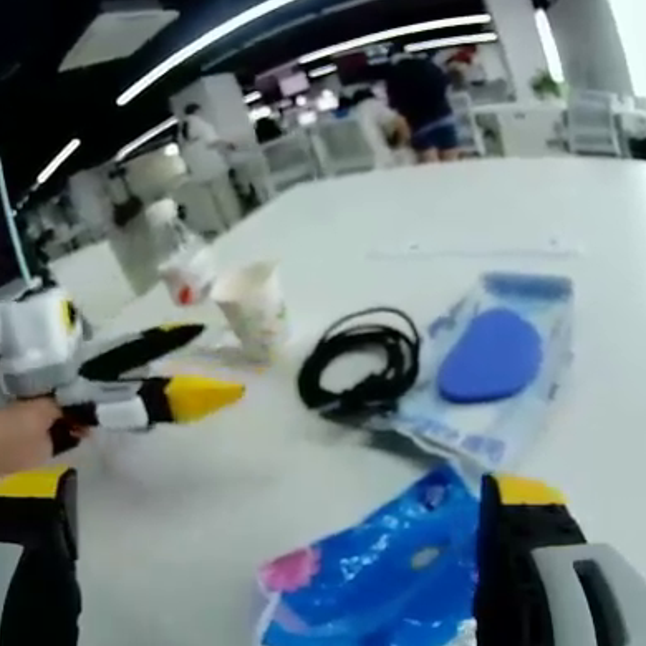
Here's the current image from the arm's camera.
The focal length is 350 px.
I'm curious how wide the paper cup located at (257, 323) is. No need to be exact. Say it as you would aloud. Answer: five centimetres
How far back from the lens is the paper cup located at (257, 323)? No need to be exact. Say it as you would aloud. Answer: thirty-two centimetres
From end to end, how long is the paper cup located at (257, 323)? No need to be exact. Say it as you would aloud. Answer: ten centimetres
